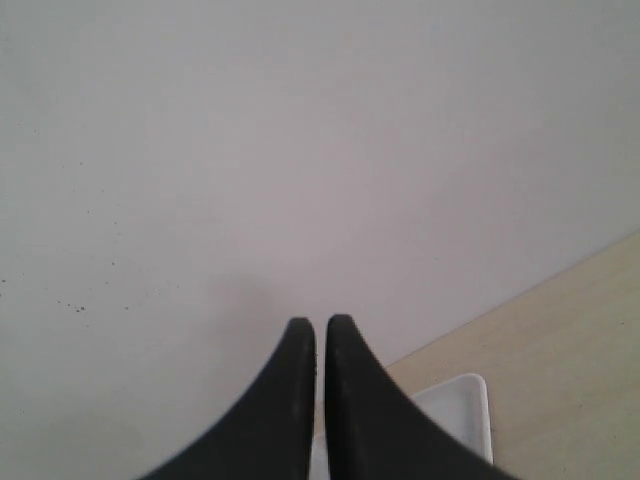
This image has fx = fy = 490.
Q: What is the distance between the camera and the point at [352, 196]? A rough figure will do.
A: ~0.66m.
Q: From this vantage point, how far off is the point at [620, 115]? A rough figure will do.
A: ~0.60m.
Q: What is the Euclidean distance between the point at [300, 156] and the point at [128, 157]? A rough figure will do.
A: ~0.24m.
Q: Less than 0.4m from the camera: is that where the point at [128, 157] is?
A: No.
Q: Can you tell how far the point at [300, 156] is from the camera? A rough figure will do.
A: ~0.66m.
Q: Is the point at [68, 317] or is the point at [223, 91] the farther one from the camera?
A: The point at [68, 317].
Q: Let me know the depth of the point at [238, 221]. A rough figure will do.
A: ~0.69m.
